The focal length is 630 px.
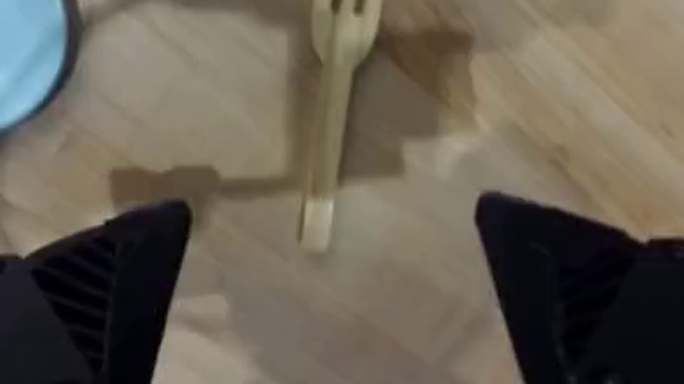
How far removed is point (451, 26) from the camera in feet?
0.79

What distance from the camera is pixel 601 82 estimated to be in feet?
0.85

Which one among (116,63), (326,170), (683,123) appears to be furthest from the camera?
(683,123)

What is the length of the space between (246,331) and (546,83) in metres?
0.16

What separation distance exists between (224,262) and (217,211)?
0.072 ft

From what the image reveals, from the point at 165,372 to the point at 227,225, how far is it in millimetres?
72

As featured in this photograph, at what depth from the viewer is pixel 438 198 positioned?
263 millimetres

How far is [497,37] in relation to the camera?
245 mm

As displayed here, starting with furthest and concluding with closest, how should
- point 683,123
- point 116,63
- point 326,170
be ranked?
1. point 683,123
2. point 326,170
3. point 116,63

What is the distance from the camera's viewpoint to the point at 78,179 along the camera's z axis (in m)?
0.24

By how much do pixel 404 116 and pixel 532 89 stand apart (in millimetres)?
53

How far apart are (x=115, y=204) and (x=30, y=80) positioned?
55 millimetres

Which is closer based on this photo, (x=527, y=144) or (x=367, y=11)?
(x=367, y=11)

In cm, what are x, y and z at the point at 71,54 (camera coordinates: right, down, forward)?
(-9.7, -4.9, 22.2)

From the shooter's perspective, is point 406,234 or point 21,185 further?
point 406,234

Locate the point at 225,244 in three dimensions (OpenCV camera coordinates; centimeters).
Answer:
(-4.7, 2.1, 25.5)

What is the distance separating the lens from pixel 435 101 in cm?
24.9

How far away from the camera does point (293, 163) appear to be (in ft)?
0.81

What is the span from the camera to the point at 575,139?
0.26m

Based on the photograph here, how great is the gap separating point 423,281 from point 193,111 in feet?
0.39

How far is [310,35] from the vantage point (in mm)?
233

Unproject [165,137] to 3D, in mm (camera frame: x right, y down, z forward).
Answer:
(-67, -21, 237)

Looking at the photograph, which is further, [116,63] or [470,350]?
[470,350]
